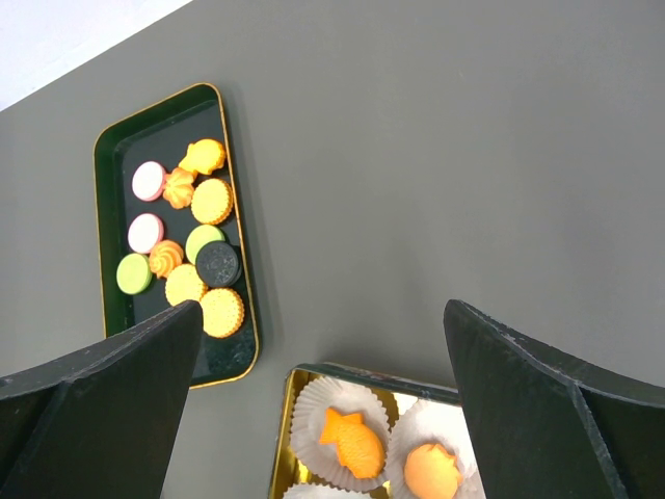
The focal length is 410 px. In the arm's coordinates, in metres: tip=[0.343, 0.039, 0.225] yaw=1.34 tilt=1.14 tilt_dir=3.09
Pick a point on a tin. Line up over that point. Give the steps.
Tin: at (286, 437)
Where the gripper would land: (415, 330)
Gap right in the image ≈ -0.101 m
Gap up in the image ≈ -0.084 m
Image right, in the arm's axes = (cos(yaw), sin(yaw)) = (cos(1.34), sin(1.34)) = (0.229, 0.973)
Image up, in the arm's axes = (-sin(yaw), cos(yaw)) = (-0.973, 0.229)
Move = gap right · image right + gap up · image up = -0.101 · (0.229, 0.973) + (-0.084) · (-0.973, 0.229) = (0.059, -0.118) m
Target = tip + move = (0.343, 0.039) + (0.059, -0.118) = (0.402, -0.079) m
Length of the move = √(0.059² + (-0.118)²) = 0.132 m
Lined up before moving (within 0.02 m)? 0.132 ≥ 0.02, so no
